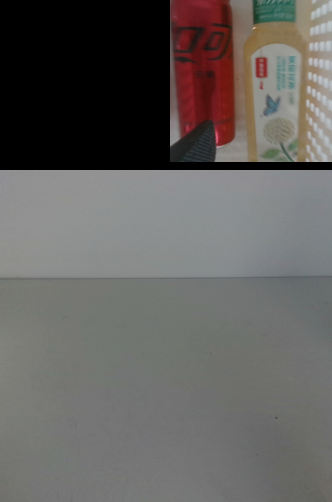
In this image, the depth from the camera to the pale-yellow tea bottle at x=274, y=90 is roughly 0.191 meters.
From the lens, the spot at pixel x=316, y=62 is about 0.249 meters away.
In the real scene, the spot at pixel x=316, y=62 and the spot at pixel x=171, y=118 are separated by 0.191 meters, point to point.
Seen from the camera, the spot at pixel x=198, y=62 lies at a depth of 0.181 meters.
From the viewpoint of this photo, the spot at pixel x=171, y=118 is 0.261 meters away.
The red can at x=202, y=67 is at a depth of 0.182 meters.
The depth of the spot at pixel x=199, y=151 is 0.100 meters.
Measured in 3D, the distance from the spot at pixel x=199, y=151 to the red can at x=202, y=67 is 0.095 meters.
